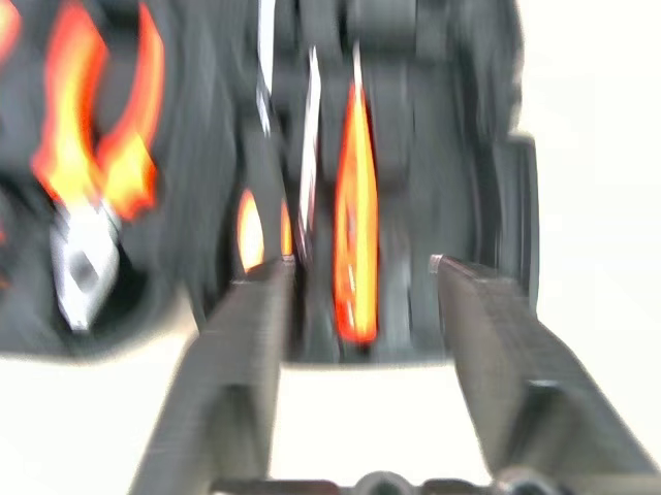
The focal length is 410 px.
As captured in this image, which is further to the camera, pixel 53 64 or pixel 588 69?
pixel 588 69

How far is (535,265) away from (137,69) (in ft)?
0.674

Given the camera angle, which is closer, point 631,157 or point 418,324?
point 418,324

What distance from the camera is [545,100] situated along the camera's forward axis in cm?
23.6

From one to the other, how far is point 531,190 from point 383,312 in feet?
0.291

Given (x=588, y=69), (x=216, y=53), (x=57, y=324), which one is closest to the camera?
(x=57, y=324)

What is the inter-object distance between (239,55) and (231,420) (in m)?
0.167

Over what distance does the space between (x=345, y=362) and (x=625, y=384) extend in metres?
0.139

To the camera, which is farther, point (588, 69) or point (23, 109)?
point (588, 69)

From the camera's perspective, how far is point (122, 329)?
0.524 feet

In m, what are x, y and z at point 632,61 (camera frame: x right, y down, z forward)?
(0.186, -0.117, 0.250)

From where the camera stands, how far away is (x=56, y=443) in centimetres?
17.9

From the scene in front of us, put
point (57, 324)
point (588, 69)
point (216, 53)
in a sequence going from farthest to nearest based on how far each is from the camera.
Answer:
point (588, 69), point (216, 53), point (57, 324)

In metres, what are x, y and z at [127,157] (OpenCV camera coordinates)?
(-0.088, -0.040, 0.175)

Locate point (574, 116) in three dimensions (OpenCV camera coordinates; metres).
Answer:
(0.141, -0.078, 0.235)

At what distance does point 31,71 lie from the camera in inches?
7.17

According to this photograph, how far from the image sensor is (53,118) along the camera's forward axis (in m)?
0.178

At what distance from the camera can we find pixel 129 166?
17.4 centimetres

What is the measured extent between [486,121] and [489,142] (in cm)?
1.2

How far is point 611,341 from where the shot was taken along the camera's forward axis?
0.200 m

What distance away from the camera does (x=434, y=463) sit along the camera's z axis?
0.593 ft

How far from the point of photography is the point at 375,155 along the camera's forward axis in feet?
0.611

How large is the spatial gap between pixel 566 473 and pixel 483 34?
0.669 ft
